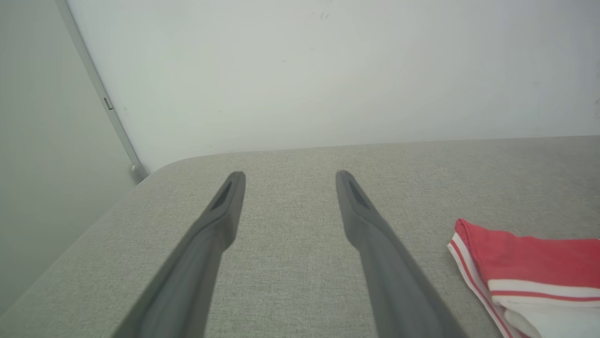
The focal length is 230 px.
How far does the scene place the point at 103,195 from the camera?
679 millimetres

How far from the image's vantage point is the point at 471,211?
10.70 inches

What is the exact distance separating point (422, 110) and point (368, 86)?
167 millimetres

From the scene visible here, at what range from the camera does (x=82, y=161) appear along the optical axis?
0.613 metres

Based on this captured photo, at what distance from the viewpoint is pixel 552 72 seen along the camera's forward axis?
548mm

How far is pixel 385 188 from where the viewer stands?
328 millimetres

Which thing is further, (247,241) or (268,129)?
(268,129)

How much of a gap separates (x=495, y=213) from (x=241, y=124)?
628 mm

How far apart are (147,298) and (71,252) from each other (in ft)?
1.261

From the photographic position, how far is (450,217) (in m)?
0.266

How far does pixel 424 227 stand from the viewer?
10.17 inches

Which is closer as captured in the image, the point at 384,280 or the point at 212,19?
the point at 384,280

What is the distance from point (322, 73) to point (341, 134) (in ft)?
0.598

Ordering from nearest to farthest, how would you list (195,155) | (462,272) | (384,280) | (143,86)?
(384,280)
(462,272)
(143,86)
(195,155)

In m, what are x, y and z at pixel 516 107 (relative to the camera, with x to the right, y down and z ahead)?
(0.587, -0.146, 0.599)

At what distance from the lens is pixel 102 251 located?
0.942 feet

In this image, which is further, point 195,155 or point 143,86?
point 195,155

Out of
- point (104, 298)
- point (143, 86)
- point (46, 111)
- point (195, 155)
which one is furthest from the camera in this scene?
point (195, 155)

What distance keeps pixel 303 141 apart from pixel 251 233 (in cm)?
46.1

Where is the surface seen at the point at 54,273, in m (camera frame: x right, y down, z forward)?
(-0.310, 0.141, 0.267)

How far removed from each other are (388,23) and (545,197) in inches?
18.37

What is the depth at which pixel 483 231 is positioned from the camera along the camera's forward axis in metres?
0.208

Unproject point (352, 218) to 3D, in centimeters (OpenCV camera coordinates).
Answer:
(1.8, 2.0, 8.0)
